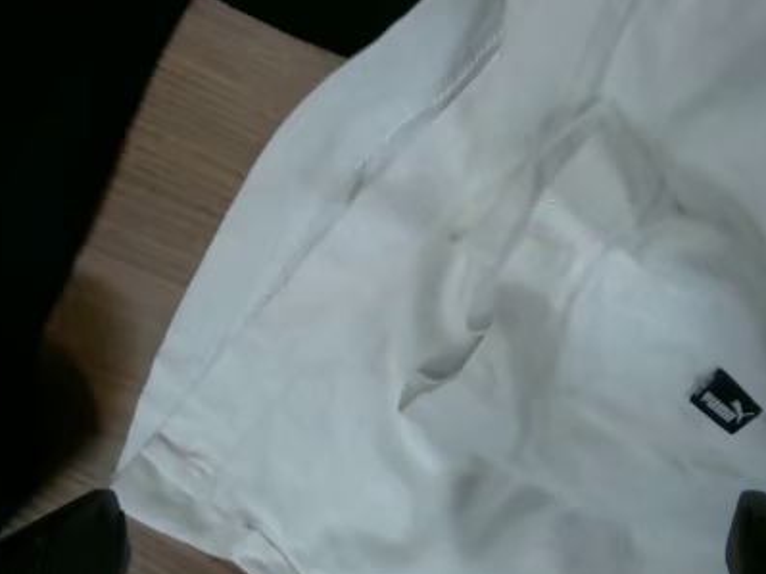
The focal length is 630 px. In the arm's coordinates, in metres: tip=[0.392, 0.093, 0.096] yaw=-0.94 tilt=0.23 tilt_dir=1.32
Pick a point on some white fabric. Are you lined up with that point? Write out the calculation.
White fabric: at (638, 181)
Spot straight below the gripper: (478, 318)
Error right in the image ≈ 0.043 m
Error up in the image ≈ 0.044 m
Image right, in the arm's axes = (cos(yaw), sin(yaw)) = (cos(-0.94), sin(-0.94)) = (0.590, -0.808)
Image up, in the arm's axes = (-sin(yaw), cos(yaw)) = (0.808, 0.590)
Move = error right * image right + error up * image up = 0.043 * (0.590, -0.808) + 0.044 * (0.808, 0.590) = (0.061, -0.009) m
New position = tip + move = (0.392, 0.093) + (0.061, -0.009) = (0.453, 0.084) m
Length of the move = sqrt(0.061^2 + (-0.009)^2) = 0.062 m
Lined up (within 0.02 m)? 0.062 >= 0.02, so no
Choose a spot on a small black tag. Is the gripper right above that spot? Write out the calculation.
Small black tag: at (720, 398)
Spot straight below the gripper: (478, 318)
Error right in the image ≈ 0.075 m
Error up in the image ≈ -0.021 m
Image right, in the arm's axes = (cos(yaw), sin(yaw)) = (cos(-0.94), sin(-0.94)) = (0.590, -0.808)
Image up, in the arm's axes = (-sin(yaw), cos(yaw)) = (0.808, 0.590)
Move = error right * image right + error up * image up = 0.075 * (0.590, -0.808) + (-0.021) * (0.808, 0.590) = (0.027, -0.073) m
New position = tip + move = (0.392, 0.093) + (0.027, -0.073) = (0.419, 0.020) m
Length of the move = sqrt(0.027^2 + (-0.073)^2) = 0.078 m
Lined up (within 0.02 m)? 0.078 >= 0.02, so no
